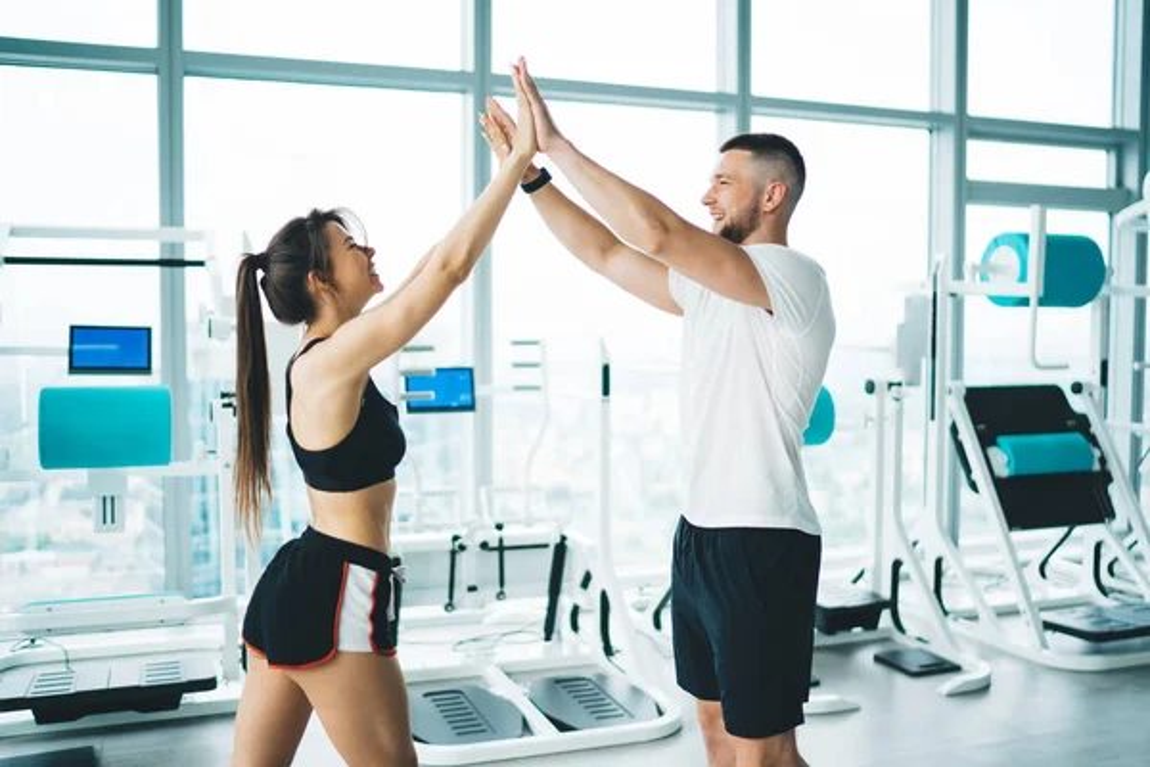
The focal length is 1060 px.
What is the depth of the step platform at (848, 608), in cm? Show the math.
Opposite edges: (815, 607), (889, 607)
Actual size ≈ 32.2 cm
Size in the image = 889 - 815 = 74 px
Distance = focal length · actual size / size in the image = 1060 · 32.2 / 74 = 461.2 cm
